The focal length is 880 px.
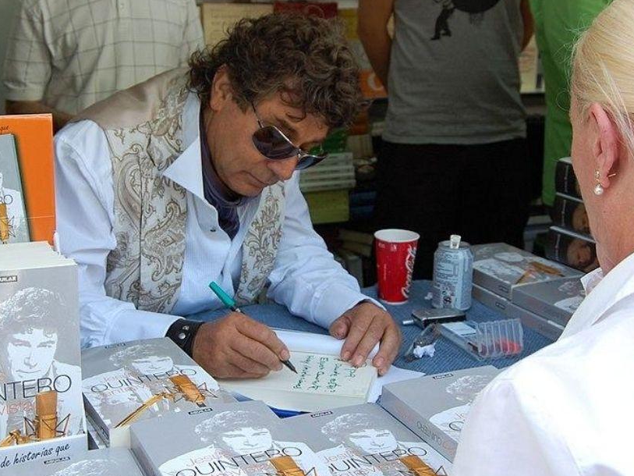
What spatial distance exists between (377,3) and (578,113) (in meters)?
2.16

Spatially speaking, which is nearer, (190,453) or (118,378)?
(190,453)

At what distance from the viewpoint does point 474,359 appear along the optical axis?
177 cm

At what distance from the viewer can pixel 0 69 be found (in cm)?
349

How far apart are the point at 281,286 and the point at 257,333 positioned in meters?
0.53

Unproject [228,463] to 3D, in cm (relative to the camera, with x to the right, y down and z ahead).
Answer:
(-11, 28, 109)

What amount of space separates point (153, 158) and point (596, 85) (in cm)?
115

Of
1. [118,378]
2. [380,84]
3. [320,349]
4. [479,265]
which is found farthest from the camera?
[380,84]

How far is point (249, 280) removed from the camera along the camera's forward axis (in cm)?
220

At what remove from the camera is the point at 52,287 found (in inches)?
45.8

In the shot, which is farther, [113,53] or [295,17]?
[113,53]

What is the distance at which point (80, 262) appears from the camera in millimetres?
1867

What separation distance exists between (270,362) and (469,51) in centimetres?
192

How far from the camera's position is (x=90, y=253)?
1.88 m

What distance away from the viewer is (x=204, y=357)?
164cm

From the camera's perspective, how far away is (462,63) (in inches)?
125

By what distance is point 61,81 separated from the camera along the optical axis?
3.10 metres

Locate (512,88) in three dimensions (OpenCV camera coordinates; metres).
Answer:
(0.72, -0.55, 3.30)

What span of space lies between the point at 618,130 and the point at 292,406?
0.76 m

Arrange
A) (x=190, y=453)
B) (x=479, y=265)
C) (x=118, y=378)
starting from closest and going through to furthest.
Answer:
(x=190, y=453) → (x=118, y=378) → (x=479, y=265)

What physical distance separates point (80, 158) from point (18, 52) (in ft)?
4.52

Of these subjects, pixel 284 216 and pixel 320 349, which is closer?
pixel 320 349

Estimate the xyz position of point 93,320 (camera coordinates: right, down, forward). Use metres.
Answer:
(-0.46, 0.17, 1.78)
